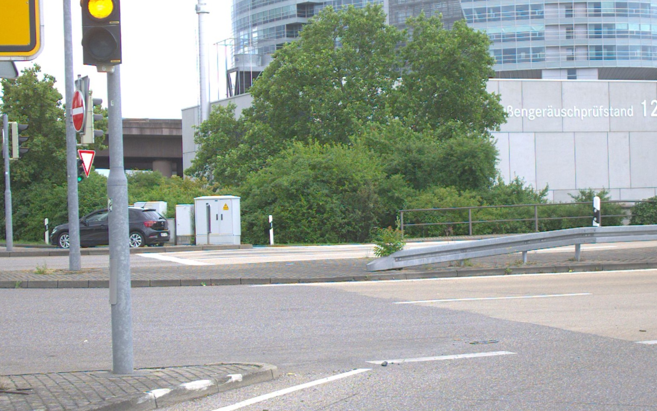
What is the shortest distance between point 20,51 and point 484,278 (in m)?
15.5

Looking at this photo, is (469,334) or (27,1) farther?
(469,334)

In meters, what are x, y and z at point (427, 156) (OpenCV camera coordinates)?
(3.75, -1.84, 53.70)

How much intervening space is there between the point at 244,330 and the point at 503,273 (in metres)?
10.0

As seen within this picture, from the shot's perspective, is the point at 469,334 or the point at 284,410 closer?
the point at 284,410

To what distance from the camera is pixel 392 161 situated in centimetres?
5172

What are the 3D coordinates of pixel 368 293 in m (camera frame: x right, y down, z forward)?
(0.59, 1.31, 21.16)

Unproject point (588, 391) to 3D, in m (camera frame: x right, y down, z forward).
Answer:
(2.01, 1.43, 10.97)

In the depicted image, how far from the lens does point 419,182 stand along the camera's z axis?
2047 inches

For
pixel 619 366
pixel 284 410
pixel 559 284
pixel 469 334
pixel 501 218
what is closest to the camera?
pixel 284 410

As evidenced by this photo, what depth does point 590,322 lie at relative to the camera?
54.1ft

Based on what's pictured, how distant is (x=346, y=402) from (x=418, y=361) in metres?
2.77

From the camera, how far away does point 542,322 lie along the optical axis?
16660 millimetres

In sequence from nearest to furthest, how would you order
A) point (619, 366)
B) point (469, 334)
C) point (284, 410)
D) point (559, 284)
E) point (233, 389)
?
point (284, 410), point (233, 389), point (619, 366), point (469, 334), point (559, 284)

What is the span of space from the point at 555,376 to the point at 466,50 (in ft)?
227

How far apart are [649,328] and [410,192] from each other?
35659mm

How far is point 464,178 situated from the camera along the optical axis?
53532 millimetres

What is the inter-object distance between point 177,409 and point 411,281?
14599mm

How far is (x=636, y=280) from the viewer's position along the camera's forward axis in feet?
78.1

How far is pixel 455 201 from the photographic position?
2000 inches

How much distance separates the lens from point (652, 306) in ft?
61.8

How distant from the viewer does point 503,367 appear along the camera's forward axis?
41.6 feet

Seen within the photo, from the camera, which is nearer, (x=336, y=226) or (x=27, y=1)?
(x=27, y=1)
